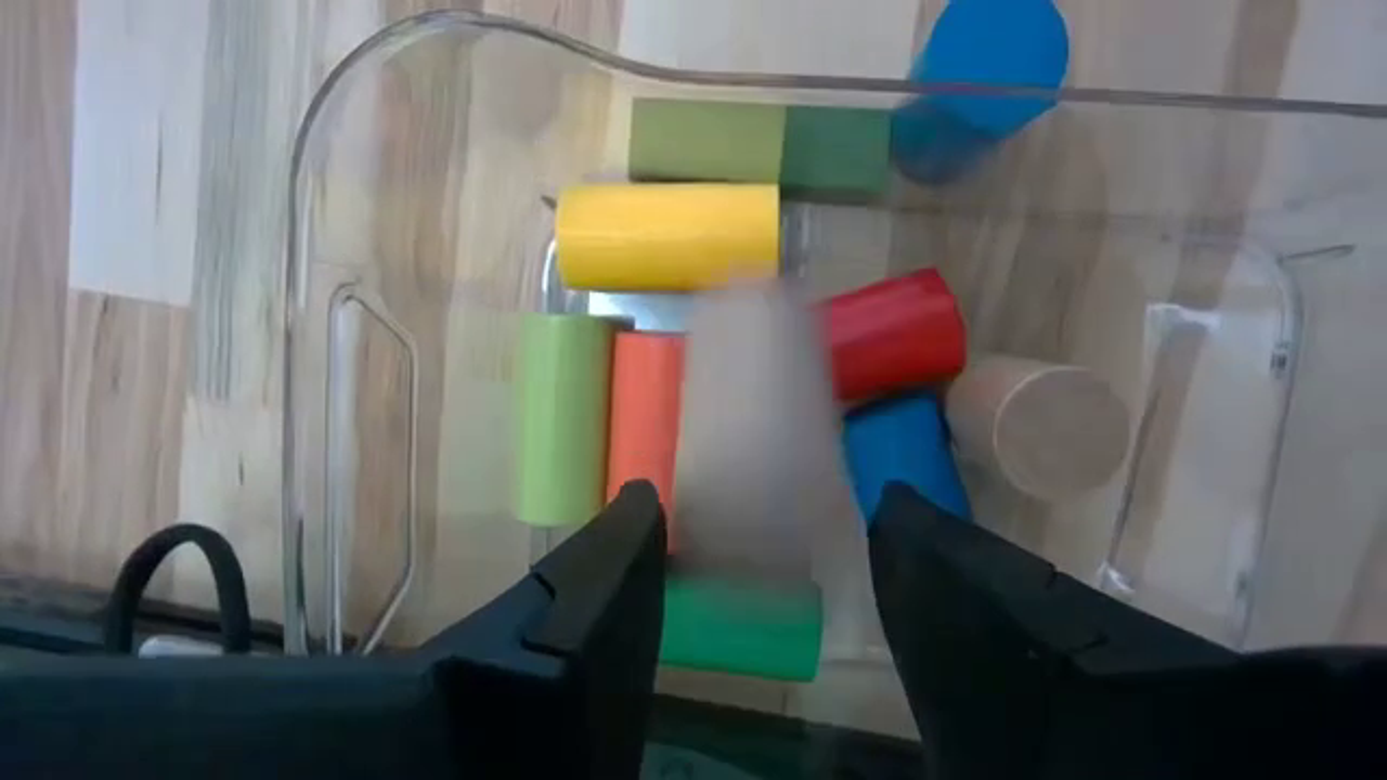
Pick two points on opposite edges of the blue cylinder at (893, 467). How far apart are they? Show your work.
True span ~ 2.7 cm
Edges: (853, 477), (950, 454)
Span in pixels = sqrt((950 - 853)**2 + (477 - 454)**2) = 100 px
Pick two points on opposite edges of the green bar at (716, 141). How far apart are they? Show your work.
True span ~ 4.4 cm
Edges: (632, 138), (781, 145)
Span in pixels = sqrt((781 - 632)**2 + (145 - 138)**2) = 149 px
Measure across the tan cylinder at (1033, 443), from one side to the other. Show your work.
True span ~ 3.0 cm
Edges: (1026, 492), (1045, 363)
Span in pixels = sqrt((1045 - 1026)**2 + (492 - 363)**2) = 130 px
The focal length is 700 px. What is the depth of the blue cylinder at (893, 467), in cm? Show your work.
Distance = focal length * true span / span in pixels = 700 * 2.7 / 100 = 18.9 cm
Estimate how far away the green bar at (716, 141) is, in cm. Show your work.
Distance = focal length * true span / span in pixels = 700 * 4.4 / 149 = 20.7 cm
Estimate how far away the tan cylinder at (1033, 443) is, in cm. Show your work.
Distance = focal length * true span / span in pixels = 700 * 3.0 / 130 = 16.2 cm
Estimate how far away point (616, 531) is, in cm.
8.6
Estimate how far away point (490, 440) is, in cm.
23.1
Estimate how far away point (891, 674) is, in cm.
22.9
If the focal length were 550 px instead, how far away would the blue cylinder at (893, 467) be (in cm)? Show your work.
Distance = focal length * true span / span in pixels = 550 * 2.7 / 100 = 14.8 cm
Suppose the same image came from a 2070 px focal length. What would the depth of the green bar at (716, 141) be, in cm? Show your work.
Distance = focal length * true span / span in pixels = 2070 * 4.4 / 149 = 61.1 cm
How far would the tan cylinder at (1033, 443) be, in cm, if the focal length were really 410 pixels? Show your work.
Distance = focal length * true span / span in pixels = 410 * 3.0 / 130 = 9.5 cm
